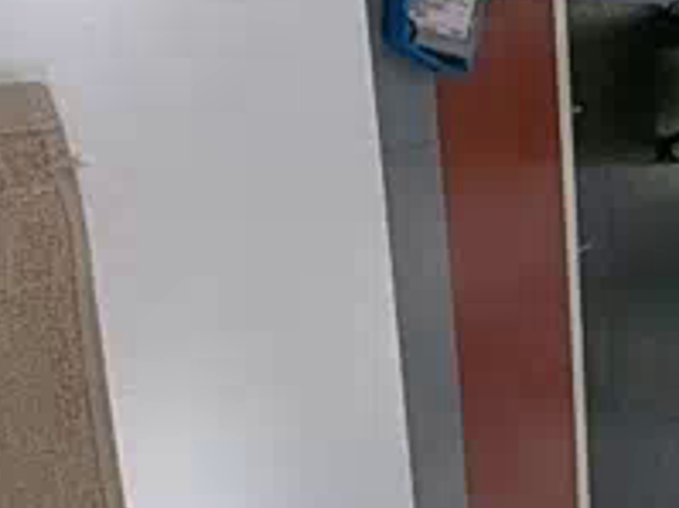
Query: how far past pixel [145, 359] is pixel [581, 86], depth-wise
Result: I'd say 105.6 in.
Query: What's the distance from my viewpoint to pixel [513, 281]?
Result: Somewhere near 99.9 in.
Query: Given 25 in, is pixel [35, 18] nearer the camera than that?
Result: yes
